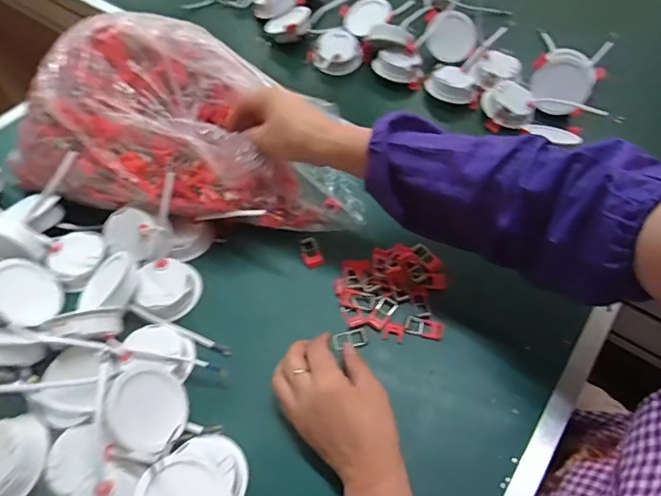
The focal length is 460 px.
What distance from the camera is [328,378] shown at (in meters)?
0.380

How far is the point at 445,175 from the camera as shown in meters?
0.389

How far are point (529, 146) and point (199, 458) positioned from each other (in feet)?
1.198

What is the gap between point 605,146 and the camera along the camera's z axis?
34.7 centimetres

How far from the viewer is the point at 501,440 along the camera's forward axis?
1.353 ft

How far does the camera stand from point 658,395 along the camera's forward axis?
30.1 cm

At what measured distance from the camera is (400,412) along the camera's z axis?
43.0 cm

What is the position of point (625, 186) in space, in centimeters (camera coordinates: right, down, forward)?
(19.8, -4.1, 31.1)

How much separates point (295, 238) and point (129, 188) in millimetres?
183

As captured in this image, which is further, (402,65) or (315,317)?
(402,65)

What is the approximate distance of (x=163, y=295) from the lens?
48.0 centimetres

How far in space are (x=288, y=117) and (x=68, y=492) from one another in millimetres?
371

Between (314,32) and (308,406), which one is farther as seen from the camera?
(314,32)

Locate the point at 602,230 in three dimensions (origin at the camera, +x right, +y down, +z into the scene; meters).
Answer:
(0.185, -0.012, 0.315)

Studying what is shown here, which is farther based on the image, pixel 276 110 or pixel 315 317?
pixel 315 317

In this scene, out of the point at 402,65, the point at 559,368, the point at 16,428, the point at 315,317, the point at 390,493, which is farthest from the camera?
the point at 402,65

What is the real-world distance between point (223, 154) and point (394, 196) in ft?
0.629

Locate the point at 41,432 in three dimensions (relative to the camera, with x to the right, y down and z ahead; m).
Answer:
(-0.251, 0.160, 0.402)

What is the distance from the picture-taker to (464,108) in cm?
66.1

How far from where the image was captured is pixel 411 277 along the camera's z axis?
49.5 cm

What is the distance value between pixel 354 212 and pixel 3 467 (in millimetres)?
402

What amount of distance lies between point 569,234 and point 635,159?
0.239 ft

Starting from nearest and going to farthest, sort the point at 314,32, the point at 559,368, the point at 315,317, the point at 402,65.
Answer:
the point at 559,368, the point at 315,317, the point at 402,65, the point at 314,32
